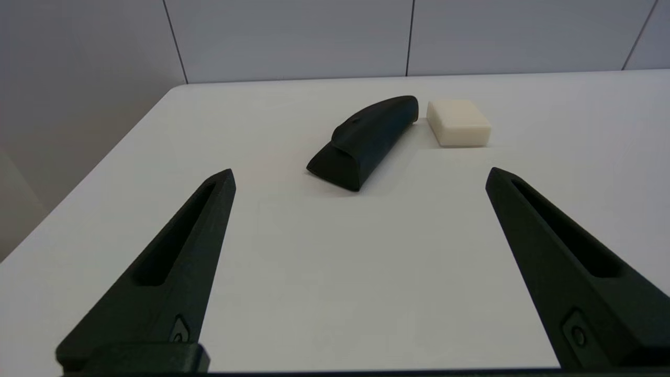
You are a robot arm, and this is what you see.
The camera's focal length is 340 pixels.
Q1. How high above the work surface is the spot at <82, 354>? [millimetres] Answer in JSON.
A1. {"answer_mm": 155}

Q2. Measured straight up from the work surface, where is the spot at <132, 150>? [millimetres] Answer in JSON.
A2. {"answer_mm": 0}

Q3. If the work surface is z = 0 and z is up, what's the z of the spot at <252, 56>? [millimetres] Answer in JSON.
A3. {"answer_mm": 44}

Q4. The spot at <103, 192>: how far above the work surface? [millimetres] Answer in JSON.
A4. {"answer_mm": 0}

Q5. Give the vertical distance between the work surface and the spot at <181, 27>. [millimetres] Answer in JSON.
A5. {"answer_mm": 94}

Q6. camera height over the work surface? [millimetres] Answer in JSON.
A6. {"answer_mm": 213}

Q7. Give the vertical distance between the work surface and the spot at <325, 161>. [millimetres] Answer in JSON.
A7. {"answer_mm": 21}

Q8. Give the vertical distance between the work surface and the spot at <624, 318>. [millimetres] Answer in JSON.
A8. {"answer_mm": 152}

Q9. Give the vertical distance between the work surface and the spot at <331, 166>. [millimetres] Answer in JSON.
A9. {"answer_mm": 19}

